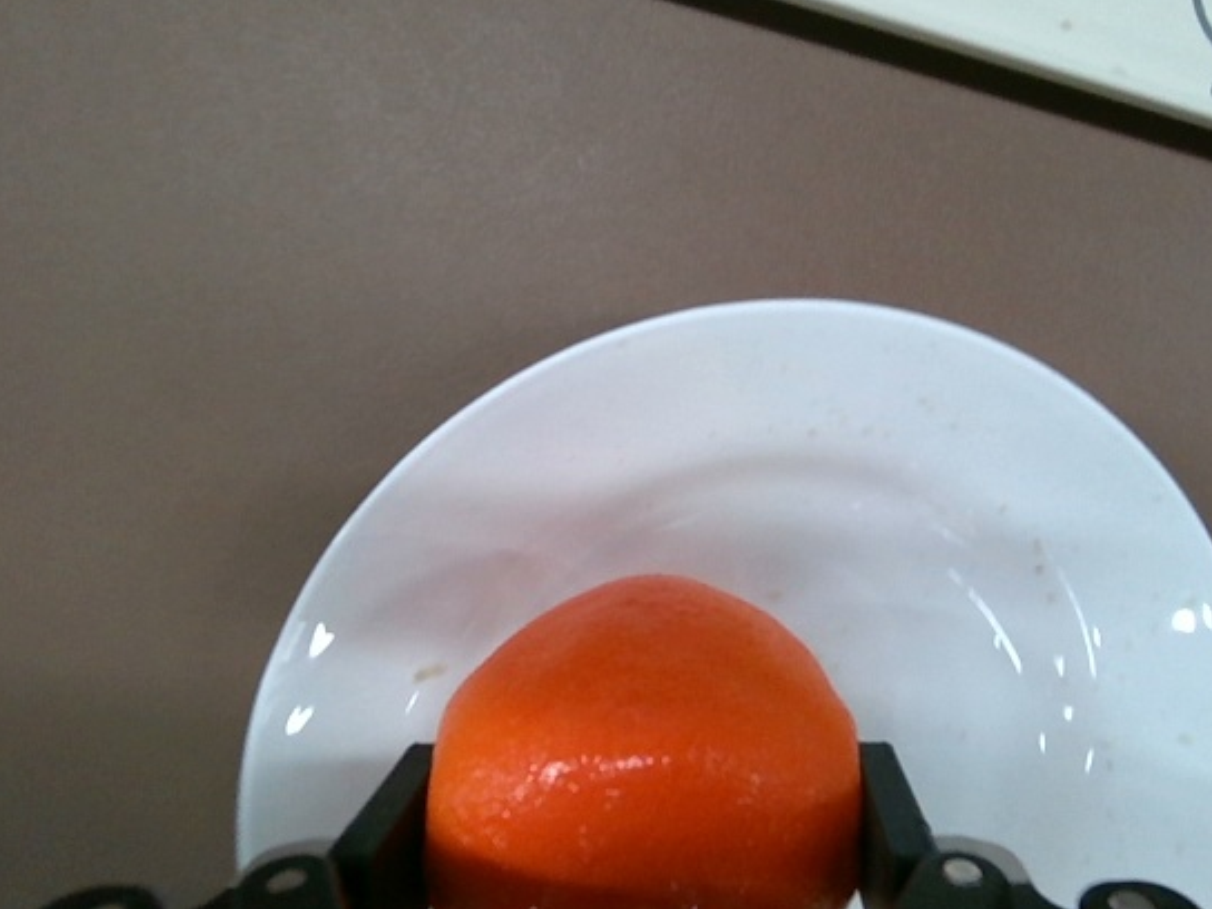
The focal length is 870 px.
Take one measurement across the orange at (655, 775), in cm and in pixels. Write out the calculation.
Physical size ~ 6.7 cm
Edges: (433, 775), (858, 775)
Size in the image = 858 - 433 = 425 px
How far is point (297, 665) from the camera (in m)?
0.171
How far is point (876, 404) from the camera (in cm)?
18.1
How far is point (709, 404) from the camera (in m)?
0.181
